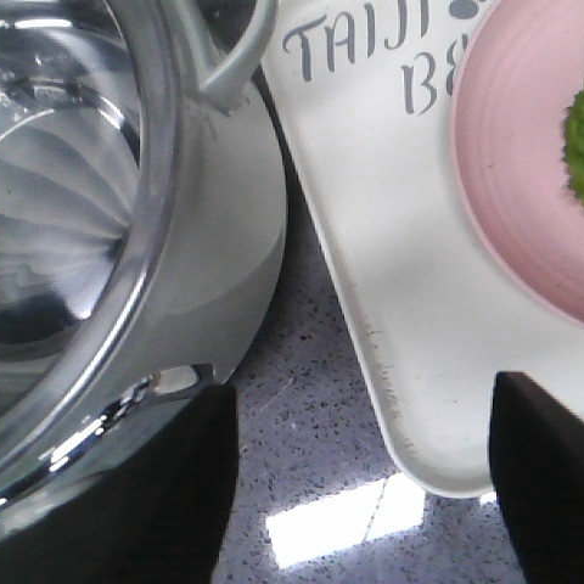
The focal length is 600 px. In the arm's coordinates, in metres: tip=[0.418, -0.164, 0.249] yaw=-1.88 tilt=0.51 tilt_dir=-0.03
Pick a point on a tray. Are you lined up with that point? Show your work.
Tray: pixel (359, 73)
Where the gripper would land: (406, 368)
Error right in the image ≈ -0.025 m
Error up in the image ≈ 0.151 m
Image right, in the arm's axes = (cos(yaw), sin(yaw)) = (cos(-1.88), sin(-1.88)) = (-0.304, -0.953)
Image up, in the arm's axes = (-sin(yaw), cos(yaw)) = (0.953, -0.304)
Move = error right × image right + error up × image up = -0.025 × (-0.304, -0.953) + 0.151 × (0.953, -0.304) = (0.152, -0.022) m
New position = tip + move = (0.418, -0.164) + (0.152, -0.022) = (0.570, -0.186) m
Length of the move = √(0.152² + (-0.022)²) = 0.154 m
Lined up (within 0.02 m)? 0.154 ≥ 0.02, so no
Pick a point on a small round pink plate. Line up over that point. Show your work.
Small round pink plate: pixel (535, 49)
Where the gripper would land: (406, 368)
Error right in the image ≈ 0.064 m
Error up in the image ≈ 0.159 m
Image right, in the arm's axes = (cos(yaw), sin(yaw)) = (cos(-1.88), sin(-1.88)) = (-0.304, -0.953)
Image up, in the arm's axes = (-sin(yaw), cos(yaw)) = (0.953, -0.304)
Move = error right × image right + error up × image up = 0.064 × (-0.304, -0.953) + 0.159 × (0.953, -0.304) = (0.132, -0.109) m
New position = tip + move = (0.418, -0.164) + (0.132, -0.109) = (0.550, -0.273) m
Length of the move = √(0.132² + (-0.109)²) = 0.171 m
Lined up before moving (within 0.02 m)? 0.171 ≥ 0.02, so no
